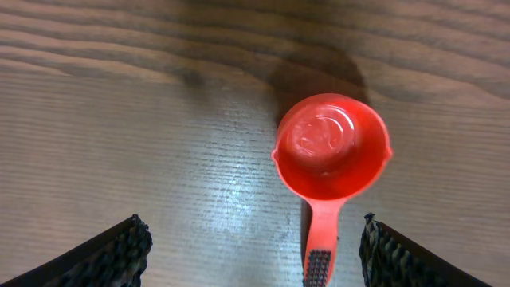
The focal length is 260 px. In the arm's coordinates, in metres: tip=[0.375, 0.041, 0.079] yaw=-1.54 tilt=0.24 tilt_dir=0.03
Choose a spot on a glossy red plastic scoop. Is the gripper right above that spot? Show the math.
Glossy red plastic scoop: pixel (331, 152)
Where the gripper would land: (255, 165)
Gap right in the picture ~ 0.051 m
Gap up in the picture ~ 0.011 m
Picture right, in the arm's axes = (cos(yaw), sin(yaw)) = (cos(-1.54), sin(-1.54)) = (0.031, -1.000)
Picture up, in the arm's axes = (-sin(yaw), cos(yaw)) = (1.000, 0.031)
Move = gap right * picture right + gap up * picture up = 0.051 * (0.031, -1.000) + 0.011 * (1.000, 0.031) = (0.013, -0.051) m
Target = tip + move = (0.375, 0.041) + (0.013, -0.051) = (0.388, -0.010) m
Distance to move = sqrt(0.013**2 + (-0.051)**2) = 0.053 m
Lined up (within 0.02 m)? 0.053 >= 0.02, so no
